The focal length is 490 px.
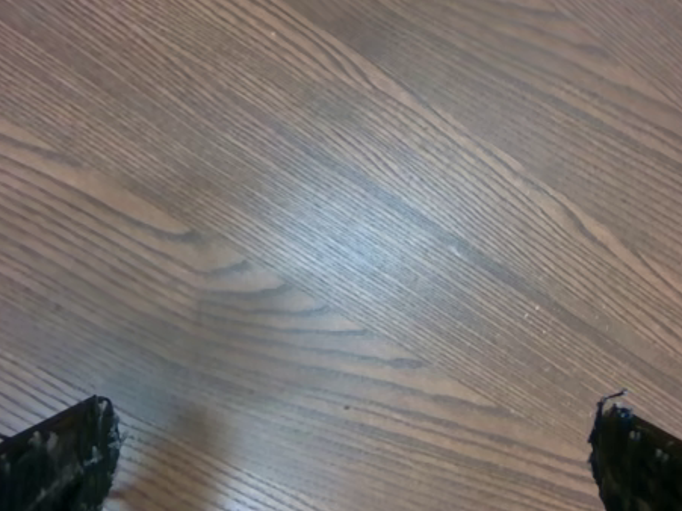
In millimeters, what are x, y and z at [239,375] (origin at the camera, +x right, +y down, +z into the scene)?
(-67, 79, 328)

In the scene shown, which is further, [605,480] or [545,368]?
[545,368]

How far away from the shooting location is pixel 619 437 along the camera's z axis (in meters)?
0.09

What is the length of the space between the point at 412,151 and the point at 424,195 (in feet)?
0.11

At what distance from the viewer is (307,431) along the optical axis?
13.24 inches

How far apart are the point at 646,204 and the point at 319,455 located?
31.9cm

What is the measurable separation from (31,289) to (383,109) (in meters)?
0.25

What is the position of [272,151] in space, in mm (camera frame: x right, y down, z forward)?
(-45, -69, 330)

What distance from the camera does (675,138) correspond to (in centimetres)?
38.7

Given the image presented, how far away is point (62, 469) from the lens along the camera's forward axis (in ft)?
0.26

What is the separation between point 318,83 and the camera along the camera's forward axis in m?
0.33

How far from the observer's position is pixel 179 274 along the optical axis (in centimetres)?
32.0

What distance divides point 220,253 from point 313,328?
0.08m

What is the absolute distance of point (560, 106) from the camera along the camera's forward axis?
0.37 m

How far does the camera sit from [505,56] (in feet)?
1.18

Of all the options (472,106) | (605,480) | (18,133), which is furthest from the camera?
(472,106)

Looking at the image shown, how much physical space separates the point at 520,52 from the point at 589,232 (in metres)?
0.15

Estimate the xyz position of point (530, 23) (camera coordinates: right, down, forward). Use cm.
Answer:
(14.3, -17.5, 36.2)

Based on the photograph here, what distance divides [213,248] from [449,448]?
22.0cm

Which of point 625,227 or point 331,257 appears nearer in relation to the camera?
point 331,257

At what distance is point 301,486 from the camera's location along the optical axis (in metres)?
0.34

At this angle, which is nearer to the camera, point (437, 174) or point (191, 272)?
point (191, 272)

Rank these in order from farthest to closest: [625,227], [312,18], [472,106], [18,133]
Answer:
[625,227] → [472,106] → [312,18] → [18,133]
